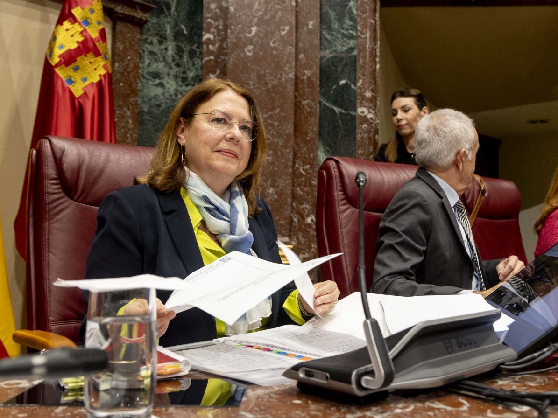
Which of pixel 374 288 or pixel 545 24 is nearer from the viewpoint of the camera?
pixel 374 288

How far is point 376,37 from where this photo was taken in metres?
3.37

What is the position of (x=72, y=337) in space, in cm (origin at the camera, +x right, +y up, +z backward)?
(-49, -30, -147)

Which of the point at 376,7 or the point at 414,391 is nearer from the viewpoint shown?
the point at 414,391

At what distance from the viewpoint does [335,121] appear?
10.7 ft

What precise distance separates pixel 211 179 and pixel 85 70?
51.5 inches

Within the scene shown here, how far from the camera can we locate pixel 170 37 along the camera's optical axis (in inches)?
124

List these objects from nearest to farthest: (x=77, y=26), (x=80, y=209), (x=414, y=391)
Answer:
(x=414, y=391), (x=80, y=209), (x=77, y=26)

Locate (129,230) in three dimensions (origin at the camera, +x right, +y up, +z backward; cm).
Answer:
(-32, -5, -134)

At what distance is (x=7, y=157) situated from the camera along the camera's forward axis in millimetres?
2648

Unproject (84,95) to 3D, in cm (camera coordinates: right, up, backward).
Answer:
(-81, 47, -259)

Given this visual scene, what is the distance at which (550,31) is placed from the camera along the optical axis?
5.28 meters

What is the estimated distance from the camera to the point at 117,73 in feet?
9.79

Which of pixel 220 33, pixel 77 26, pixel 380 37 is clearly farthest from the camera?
pixel 380 37

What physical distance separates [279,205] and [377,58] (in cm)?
101

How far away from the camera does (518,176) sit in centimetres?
973

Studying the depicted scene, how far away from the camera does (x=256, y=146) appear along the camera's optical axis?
174 centimetres

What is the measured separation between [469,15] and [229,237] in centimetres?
429

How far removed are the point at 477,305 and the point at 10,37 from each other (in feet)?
7.78

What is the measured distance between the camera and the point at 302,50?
325 cm

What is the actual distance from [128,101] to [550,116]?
705cm

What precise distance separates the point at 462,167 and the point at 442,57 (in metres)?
4.53

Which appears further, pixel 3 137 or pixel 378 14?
pixel 378 14
